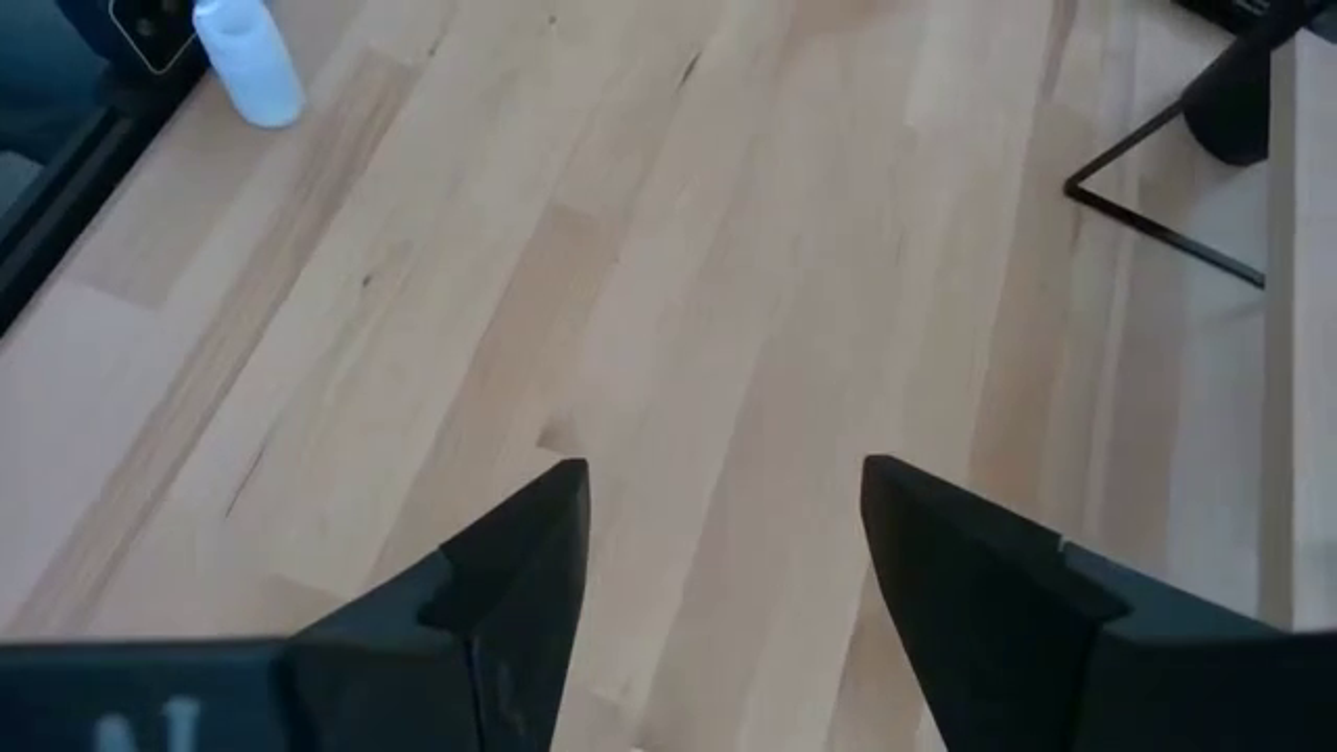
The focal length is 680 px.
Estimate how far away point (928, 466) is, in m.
0.391
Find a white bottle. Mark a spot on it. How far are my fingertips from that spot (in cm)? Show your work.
Where the fingertips would meet: at (734, 485), depth ≈ 10.9 cm
White bottle: at (272, 84), depth ≈ 33.1 cm
Forward = object depth - fingertip depth = 33.1 - 10.9 = 22.2 cm
Right of the fingertips ≈ -20.6 cm
Down from the fingertips ≈ -15.9 cm
Straight-line distance = sqrt(forward^2 + right^2 + down^2) = sqrt(22.2^2 + (-20.6)^2 + (-15.9)^2) = 34.2 cm
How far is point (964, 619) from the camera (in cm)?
7.9
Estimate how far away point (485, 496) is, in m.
0.331
